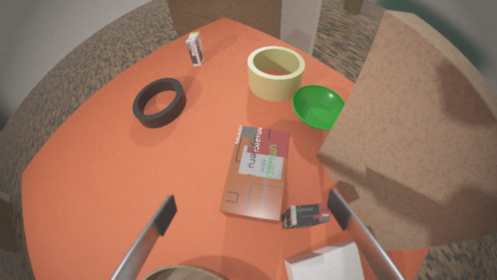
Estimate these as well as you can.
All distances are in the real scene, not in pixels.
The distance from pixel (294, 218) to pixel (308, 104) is 19.3 centimetres.
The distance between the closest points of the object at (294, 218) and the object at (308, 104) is 10.5 centimetres.
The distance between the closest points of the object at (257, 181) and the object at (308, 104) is 3.6 centimetres.
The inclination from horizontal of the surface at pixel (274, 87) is 90°.
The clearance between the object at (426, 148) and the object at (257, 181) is 4.3 centimetres.
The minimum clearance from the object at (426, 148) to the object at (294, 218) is 5.1 centimetres.
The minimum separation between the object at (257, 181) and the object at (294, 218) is 0.5 centimetres.
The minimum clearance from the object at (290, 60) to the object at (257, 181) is 8.4 centimetres.
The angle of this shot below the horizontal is 60°.
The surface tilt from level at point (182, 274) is 0°.
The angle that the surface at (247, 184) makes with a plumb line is 90°.
